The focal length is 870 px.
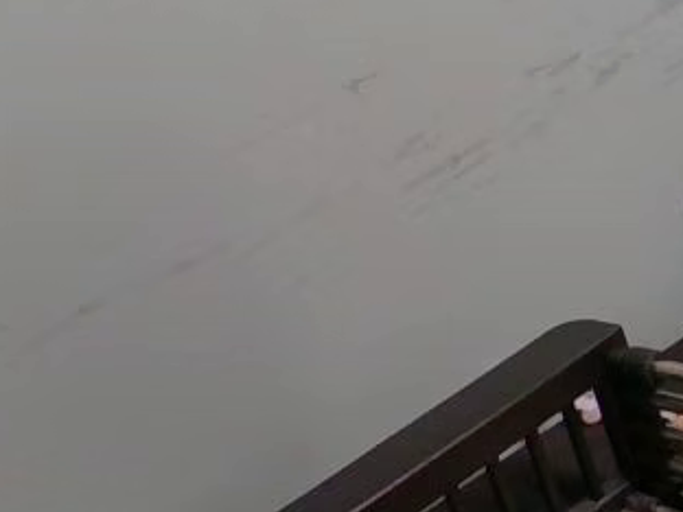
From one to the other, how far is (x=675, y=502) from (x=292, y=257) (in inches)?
9.01

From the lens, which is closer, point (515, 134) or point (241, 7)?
point (241, 7)

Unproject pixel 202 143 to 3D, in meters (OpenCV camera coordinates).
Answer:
(-0.072, -0.058, 0.443)

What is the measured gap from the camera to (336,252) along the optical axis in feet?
1.644

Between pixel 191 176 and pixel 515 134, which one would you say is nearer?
pixel 191 176

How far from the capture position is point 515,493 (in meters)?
0.453

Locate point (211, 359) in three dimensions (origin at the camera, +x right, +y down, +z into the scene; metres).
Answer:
(-0.073, 0.058, 0.479)

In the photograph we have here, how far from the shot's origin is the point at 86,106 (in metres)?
0.410

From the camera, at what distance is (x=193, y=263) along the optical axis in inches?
18.09

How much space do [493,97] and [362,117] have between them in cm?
8.9

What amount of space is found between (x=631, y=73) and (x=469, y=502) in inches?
11.79

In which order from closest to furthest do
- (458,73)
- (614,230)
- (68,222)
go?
1. (68,222)
2. (458,73)
3. (614,230)

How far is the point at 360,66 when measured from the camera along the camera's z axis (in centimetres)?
47.7

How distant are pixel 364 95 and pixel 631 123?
204 millimetres

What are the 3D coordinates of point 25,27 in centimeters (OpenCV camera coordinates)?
(-14.5, -10.5, 38.4)

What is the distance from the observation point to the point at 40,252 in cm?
42.0

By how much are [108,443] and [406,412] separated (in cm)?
19.0

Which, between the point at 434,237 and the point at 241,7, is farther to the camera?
the point at 434,237

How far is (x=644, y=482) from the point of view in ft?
1.508

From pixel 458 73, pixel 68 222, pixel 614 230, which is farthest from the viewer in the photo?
pixel 614 230

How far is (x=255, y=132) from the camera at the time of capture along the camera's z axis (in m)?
0.457

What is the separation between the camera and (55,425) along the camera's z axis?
0.448m

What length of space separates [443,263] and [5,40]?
0.935ft
